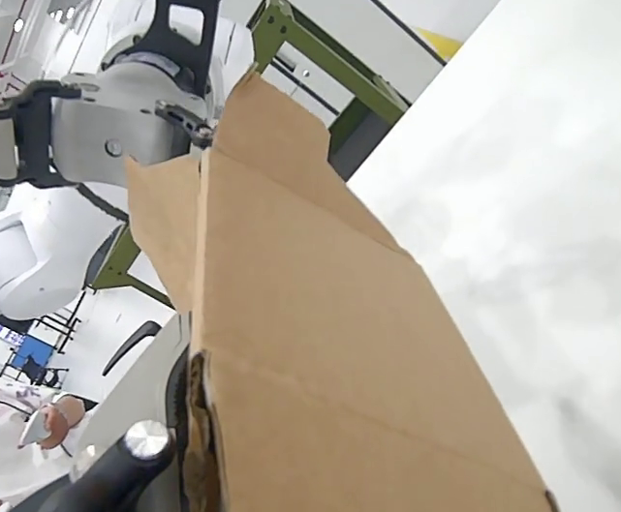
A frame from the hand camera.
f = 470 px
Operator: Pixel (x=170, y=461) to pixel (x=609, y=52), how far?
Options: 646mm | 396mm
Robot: 396mm
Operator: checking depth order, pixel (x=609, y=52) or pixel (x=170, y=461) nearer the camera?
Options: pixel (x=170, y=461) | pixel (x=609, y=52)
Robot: pixel (x=170, y=461)
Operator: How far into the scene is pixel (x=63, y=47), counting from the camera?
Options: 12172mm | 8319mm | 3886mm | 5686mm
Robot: 5686mm
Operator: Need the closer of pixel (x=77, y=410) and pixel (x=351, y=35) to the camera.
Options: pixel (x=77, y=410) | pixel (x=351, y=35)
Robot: pixel (x=77, y=410)
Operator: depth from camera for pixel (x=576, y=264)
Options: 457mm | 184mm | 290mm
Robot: 290mm
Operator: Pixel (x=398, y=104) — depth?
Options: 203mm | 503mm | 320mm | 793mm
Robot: 793mm
